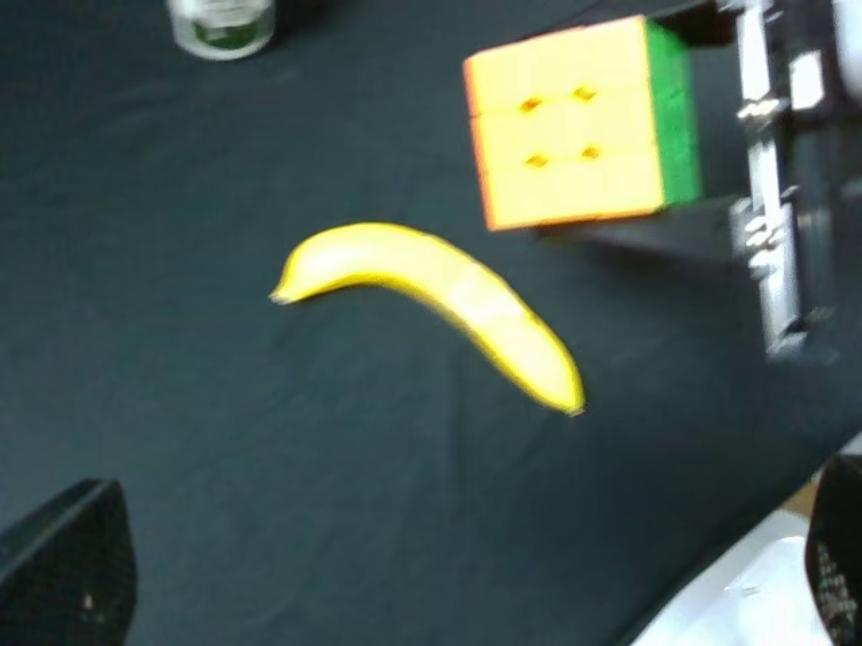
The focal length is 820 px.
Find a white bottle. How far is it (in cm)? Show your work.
Position in the image: (222, 24)
Opposite edges: (173, 30), (275, 30)
Size in the image = 275 − 173 = 102 px
True size ≈ 6.2 cm
Distance = focal length × true size / size in the image = 820 × 6.2 / 102 = 49.8 cm
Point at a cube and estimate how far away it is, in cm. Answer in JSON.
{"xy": [579, 121], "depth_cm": 25.9}
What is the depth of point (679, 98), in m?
0.272
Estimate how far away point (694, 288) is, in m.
0.550
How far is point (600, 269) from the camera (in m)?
0.538
